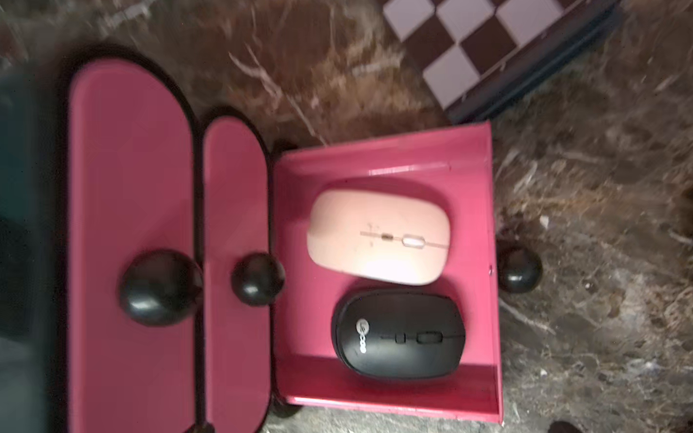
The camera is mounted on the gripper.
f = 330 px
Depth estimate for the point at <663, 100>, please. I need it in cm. Looks like 19.4 centimeters.
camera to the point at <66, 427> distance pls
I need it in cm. Roughly 11.9 centimeters.
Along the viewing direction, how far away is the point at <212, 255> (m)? The camera is 0.185 meters from the point at <212, 255>.
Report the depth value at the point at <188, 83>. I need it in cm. Roughly 37.8 centimeters.
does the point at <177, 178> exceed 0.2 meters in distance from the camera No
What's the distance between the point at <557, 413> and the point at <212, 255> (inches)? Just about 9.4 inches.
